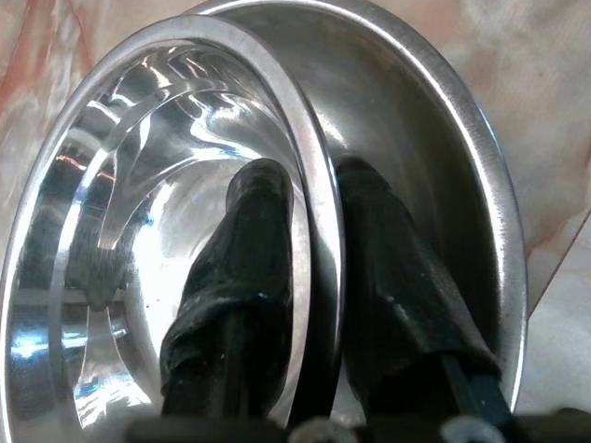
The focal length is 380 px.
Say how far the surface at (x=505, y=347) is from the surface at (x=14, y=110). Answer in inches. 13.4
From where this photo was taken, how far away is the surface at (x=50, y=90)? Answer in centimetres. 25.2
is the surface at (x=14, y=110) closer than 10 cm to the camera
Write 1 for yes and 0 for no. 0
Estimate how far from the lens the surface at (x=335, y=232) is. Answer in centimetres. 6.2
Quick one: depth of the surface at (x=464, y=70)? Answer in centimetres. 11.6
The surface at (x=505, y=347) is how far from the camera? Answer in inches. 3.0
